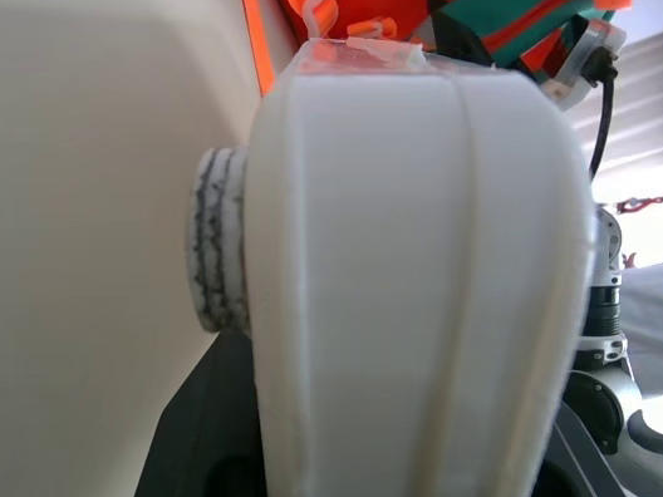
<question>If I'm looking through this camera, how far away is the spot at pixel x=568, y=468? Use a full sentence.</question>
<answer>By my estimate, the spot at pixel x=568, y=468 is 6.5 centimeters from the camera.</answer>
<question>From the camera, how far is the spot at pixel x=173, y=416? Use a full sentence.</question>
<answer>The camera is separated from the spot at pixel x=173, y=416 by 6.4 centimeters.</answer>
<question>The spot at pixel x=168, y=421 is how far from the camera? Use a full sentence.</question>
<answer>Measured from the camera, the spot at pixel x=168, y=421 is 6.4 centimeters away.</answer>
